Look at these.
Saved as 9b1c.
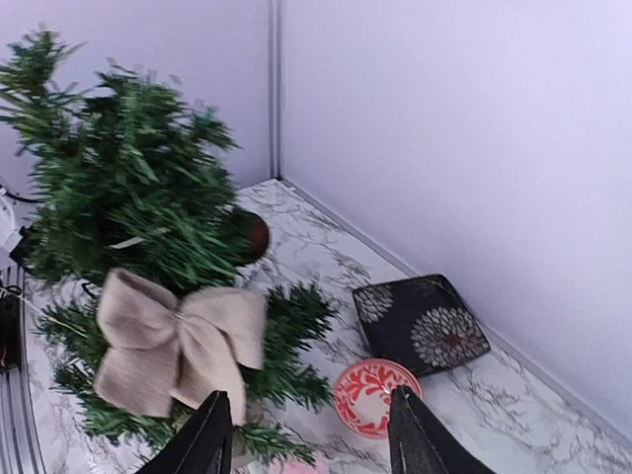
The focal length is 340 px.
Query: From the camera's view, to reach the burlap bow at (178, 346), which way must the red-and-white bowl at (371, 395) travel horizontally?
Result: Left
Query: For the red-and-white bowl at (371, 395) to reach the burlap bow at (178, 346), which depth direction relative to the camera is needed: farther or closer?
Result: Closer
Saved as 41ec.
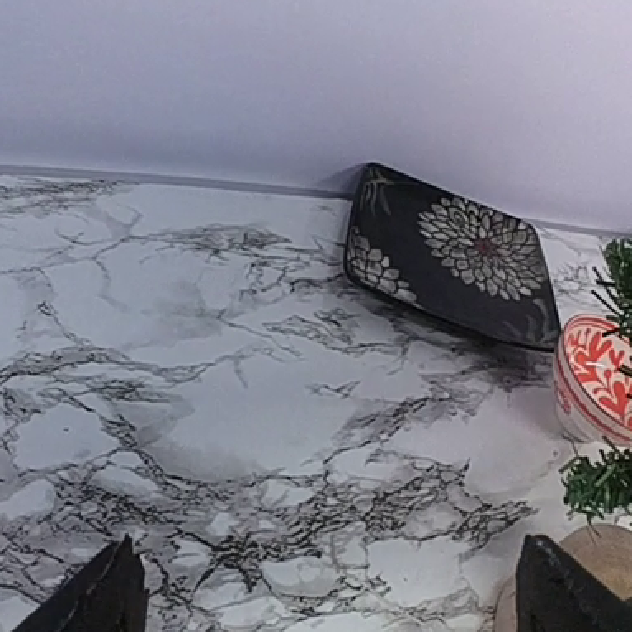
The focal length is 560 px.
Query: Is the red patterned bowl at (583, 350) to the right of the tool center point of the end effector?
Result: Yes
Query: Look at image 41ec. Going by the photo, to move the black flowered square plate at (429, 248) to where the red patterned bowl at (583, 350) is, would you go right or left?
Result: Right
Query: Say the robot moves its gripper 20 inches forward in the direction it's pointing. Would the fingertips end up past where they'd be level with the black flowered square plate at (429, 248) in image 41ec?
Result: Yes
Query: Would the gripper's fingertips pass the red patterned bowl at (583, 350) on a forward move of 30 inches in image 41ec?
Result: Yes
